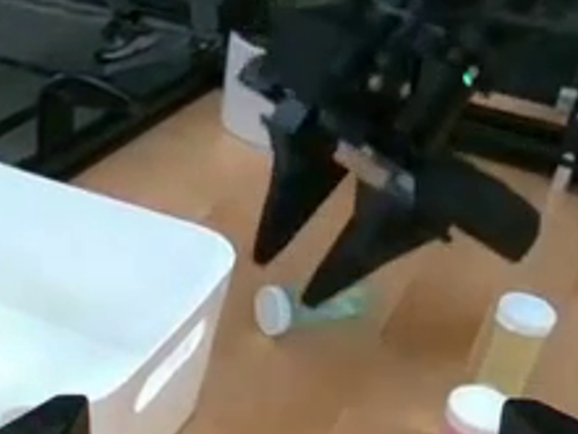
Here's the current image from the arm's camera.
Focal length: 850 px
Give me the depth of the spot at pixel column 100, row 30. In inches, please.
approximately 142.5 inches
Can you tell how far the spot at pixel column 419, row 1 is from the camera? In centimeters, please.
approximately 40.5 centimeters
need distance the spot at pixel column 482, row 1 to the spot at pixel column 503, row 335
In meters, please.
approximately 0.153 meters
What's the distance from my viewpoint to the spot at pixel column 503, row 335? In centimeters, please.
approximately 39.2 centimeters
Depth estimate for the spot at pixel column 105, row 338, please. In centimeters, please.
approximately 41.3 centimeters
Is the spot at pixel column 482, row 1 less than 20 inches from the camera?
yep
